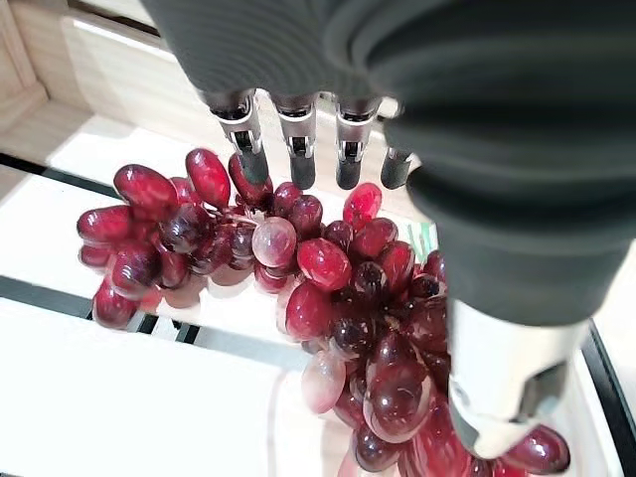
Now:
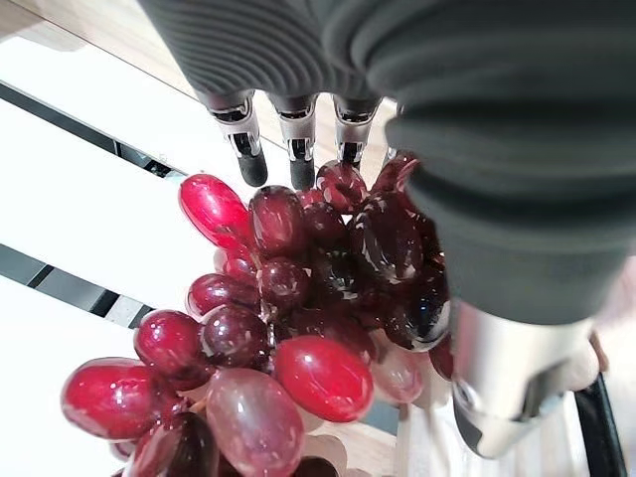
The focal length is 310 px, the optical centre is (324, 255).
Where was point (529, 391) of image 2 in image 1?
on the gripper
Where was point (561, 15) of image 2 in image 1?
on the gripper
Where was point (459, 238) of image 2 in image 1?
on the gripper
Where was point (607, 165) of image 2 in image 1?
on the gripper
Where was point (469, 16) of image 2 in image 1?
on the gripper
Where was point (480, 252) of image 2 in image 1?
on the gripper
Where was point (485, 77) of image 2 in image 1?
on the gripper
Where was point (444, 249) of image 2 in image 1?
on the gripper
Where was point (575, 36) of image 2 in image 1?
on the gripper
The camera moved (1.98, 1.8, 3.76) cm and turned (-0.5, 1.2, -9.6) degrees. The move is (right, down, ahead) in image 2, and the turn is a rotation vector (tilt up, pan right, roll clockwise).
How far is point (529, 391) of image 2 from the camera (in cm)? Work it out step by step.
In image 1: it moves with the camera, so can't triangulate
Depth ≈ 6.3 cm
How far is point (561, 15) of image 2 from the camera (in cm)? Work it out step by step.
In image 1: it moves with the camera, so can't triangulate
Depth ≈ 3.5 cm
